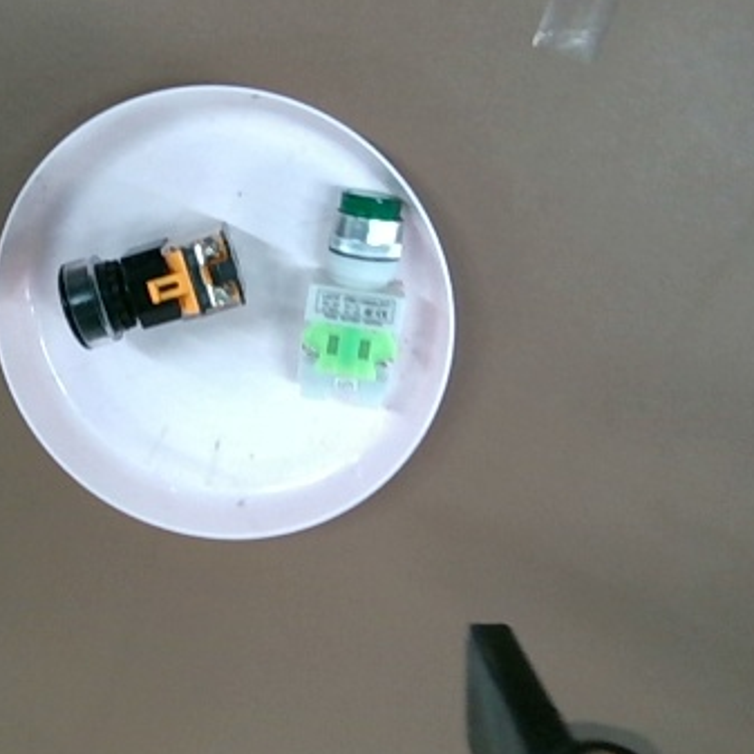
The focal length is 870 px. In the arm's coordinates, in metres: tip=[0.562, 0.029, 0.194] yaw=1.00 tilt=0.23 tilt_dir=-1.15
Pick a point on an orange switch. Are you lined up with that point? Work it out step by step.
Orange switch: pixel (157, 289)
Spot straight below the gripper: (305, 357)
Error right in the picture ≈ -0.054 m
Error up in the picture ≈ 0.028 m
Picture right, in the arm's axes = (cos(yaw), sin(yaw)) = (cos(1.00), sin(1.00)) = (0.540, 0.841)
Picture up, in the arm's axes = (-sin(yaw), cos(yaw)) = (-0.841, 0.540)
Move = error right × picture right + error up × picture up = -0.054 × (0.540, 0.841) + 0.028 × (-0.841, 0.540) = (-0.053, -0.030) m
New position = tip + move = (0.562, 0.029) + (-0.053, -0.030) = (0.509, -0.001) m
Length of the move = √((-0.053)² + (-0.030)²) = 0.061 m
Lined up (within 0.02 m)? 0.061 ≥ 0.02, so no
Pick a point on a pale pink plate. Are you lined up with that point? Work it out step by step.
Pale pink plate: pixel (202, 432)
Spot straight below the gripper: (305, 357)
Error right in the picture ≈ -0.047 m
Error up in the picture ≈ -0.044 m
Picture right, in the arm's axes = (cos(yaw), sin(yaw)) = (cos(1.00), sin(1.00)) = (0.540, 0.841)
Picture up, in the arm's axes = (-sin(yaw), cos(yaw)) = (-0.841, 0.540)
Move = error right × picture right + error up × picture up = -0.047 × (0.540, 0.841) + (-0.044) × (-0.841, 0.540) = (0.012, -0.063) m
New position = tip + move = (0.562, 0.029) + (0.012, -0.063) = (0.574, -0.034) m
Length of the move = √(0.012² + (-0.063)²) = 0.064 m
Lined up (within 0.02 m)? 0.064 ≥ 0.02, so no
